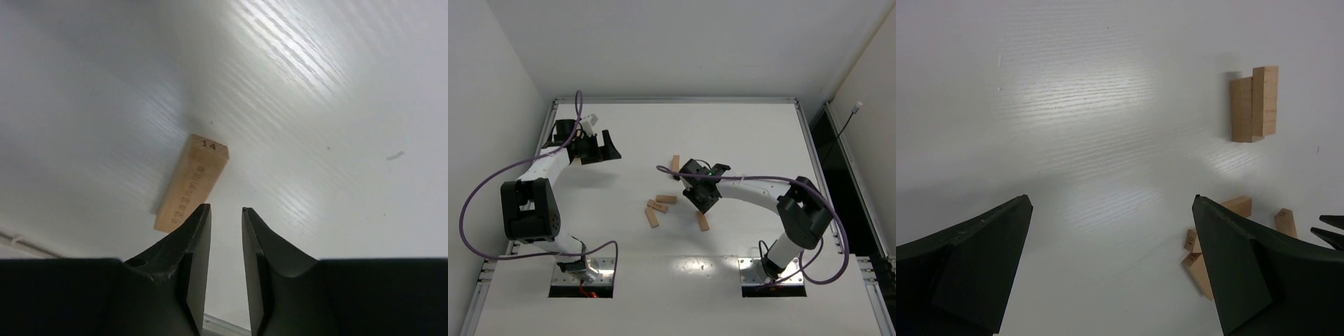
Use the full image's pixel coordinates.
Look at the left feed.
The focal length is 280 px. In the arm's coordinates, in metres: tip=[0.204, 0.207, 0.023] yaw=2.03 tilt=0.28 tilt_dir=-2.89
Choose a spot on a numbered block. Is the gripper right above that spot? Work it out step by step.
Numbered block: pixel (191, 183)
Spot straight below the gripper: (221, 180)
Error right in the picture ≈ -0.019 m
Error up in the picture ≈ -0.002 m
Picture right, in the arm's axes = (cos(yaw), sin(yaw)) = (cos(2.03), sin(2.03)) = (-0.443, 0.896)
Picture up, in the arm's axes = (-sin(yaw), cos(yaw)) = (-0.896, -0.443)
Move = error right · picture right + error up · picture up = -0.019 · (-0.443, 0.896) + (-0.002) · (-0.896, -0.443) = (0.010, -0.016) m
Target = tip + move = (0.204, 0.207) + (0.010, -0.016) = (0.214, 0.191) m
Distance to move = √(0.010² + (-0.016)²) = 0.019 m
Lined up (within 0.02 m)? 0.019 < 0.02, so yes
